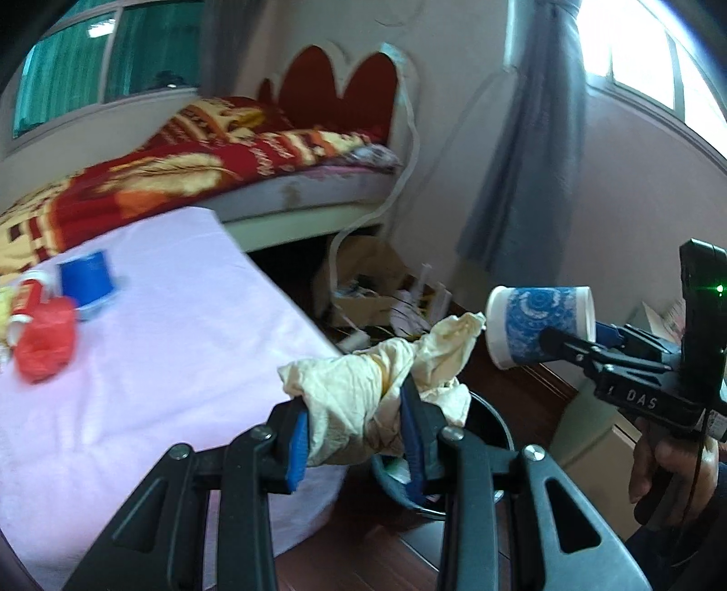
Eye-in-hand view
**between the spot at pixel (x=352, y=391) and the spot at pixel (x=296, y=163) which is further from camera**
The spot at pixel (x=296, y=163).

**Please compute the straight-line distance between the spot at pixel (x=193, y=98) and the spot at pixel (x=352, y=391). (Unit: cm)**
218.0 cm.

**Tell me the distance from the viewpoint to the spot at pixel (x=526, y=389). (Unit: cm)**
77.5 cm.

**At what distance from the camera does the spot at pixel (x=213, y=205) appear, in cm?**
56.2 cm.

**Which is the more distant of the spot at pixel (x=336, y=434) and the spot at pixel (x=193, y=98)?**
The spot at pixel (x=193, y=98).

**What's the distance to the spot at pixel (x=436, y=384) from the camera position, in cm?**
12.9 cm.

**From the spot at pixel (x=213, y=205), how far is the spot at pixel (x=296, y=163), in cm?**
24.5 cm.

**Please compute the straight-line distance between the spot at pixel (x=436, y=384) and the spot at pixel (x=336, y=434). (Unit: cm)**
5.6 cm.

